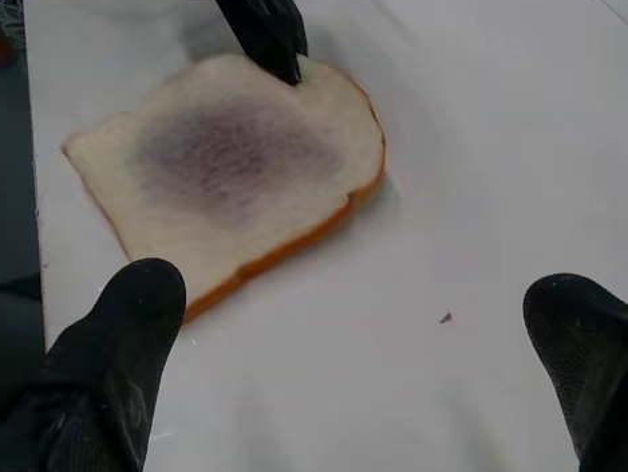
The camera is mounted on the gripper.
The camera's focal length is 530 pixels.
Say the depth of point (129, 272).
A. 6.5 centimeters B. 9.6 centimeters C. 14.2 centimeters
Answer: B
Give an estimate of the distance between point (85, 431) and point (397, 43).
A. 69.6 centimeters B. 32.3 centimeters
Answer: B
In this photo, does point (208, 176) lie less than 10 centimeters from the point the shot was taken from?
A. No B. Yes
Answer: A
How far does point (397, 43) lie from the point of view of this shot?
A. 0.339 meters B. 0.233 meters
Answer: A
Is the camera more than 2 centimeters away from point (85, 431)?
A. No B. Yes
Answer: B
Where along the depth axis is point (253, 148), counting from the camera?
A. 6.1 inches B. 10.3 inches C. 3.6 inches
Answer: B
